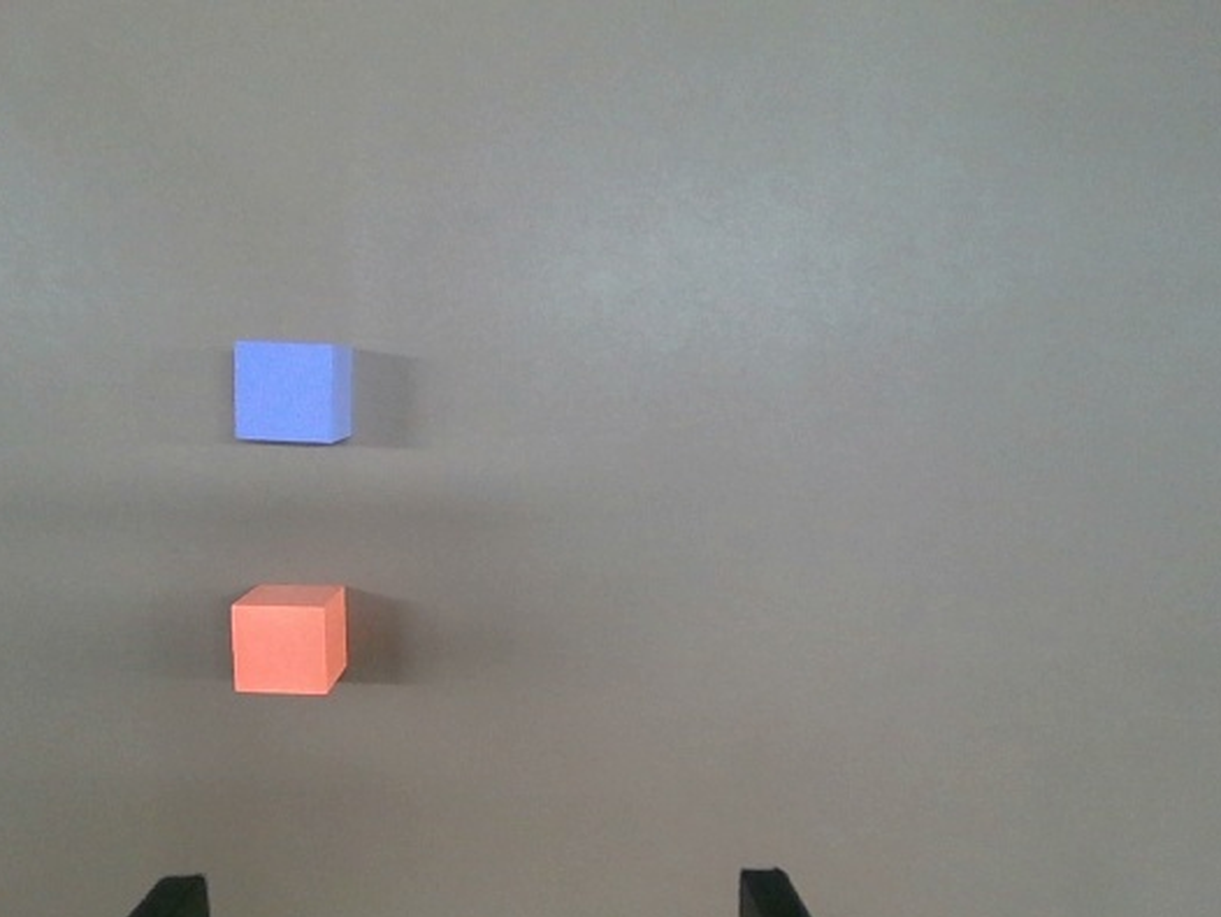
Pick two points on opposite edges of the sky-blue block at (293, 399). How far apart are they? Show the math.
Physical span ≈ 6.1 cm
Opposite edges: (293, 342), (293, 442)
Span in pixels = 442 - 342 = 100 px
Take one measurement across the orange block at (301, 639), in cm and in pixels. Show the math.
Physical span ≈ 7.2 cm
Opposite edges: (233, 639), (344, 639)
Span in pixels = 344 - 233 = 111 px
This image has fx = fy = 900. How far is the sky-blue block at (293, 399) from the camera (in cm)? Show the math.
Depth = focal length * physical span / span in pixels = 900 * 6.1 / 100 = 54.9 cm
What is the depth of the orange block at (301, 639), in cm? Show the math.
Depth = focal length * physical span / span in pixels = 900 * 7.2 / 111 = 58.4 cm
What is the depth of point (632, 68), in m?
0.56
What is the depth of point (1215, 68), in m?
0.55
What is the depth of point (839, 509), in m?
0.62
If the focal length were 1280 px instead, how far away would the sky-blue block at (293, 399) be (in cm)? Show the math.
Depth = focal length * physical span / span in pixels = 1280 * 6.1 / 100 = 78.1 cm
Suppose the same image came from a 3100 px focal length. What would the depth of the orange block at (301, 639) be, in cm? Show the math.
Depth = focal length * physical span / span in pixels = 3100 * 7.2 / 111 = 201.1 cm
